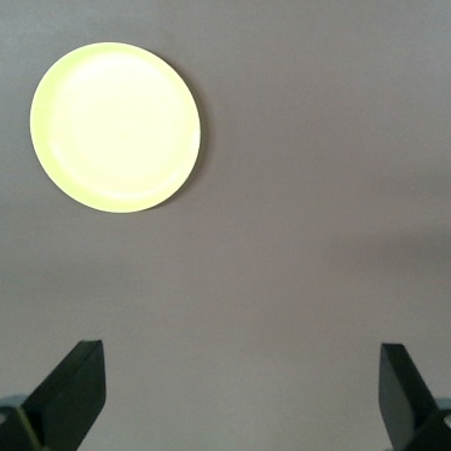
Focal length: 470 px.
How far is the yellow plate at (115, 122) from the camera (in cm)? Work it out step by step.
True size ~ 18.7 cm
Edges: (115, 42), (115, 212)
Apparent size = 212 - 42 = 170 px
Distance from the camera = focal length * true size / apparent size = 470 * 18.7 / 170 = 51.7 cm
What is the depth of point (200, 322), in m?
0.573
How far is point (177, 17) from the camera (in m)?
0.503
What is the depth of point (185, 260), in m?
0.557
